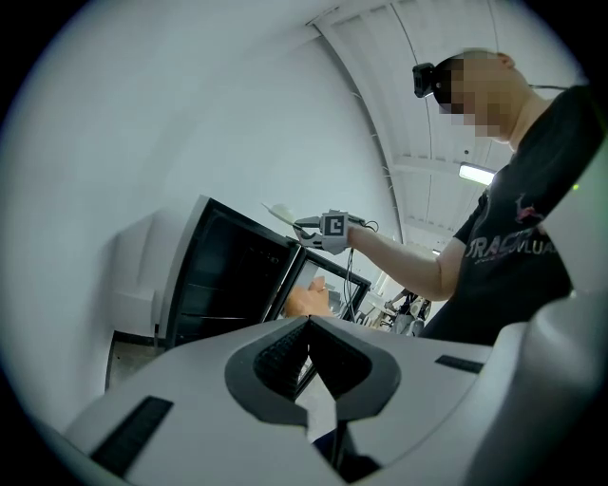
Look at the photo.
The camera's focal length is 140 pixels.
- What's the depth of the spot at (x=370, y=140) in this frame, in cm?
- 157.0 cm
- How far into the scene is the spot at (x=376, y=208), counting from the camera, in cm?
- 214.8 cm
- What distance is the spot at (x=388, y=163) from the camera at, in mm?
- 1854 mm
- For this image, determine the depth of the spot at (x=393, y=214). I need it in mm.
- 2822 mm
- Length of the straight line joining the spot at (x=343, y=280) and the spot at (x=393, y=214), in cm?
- 290.6 cm
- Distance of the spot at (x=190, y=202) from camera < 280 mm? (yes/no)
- No
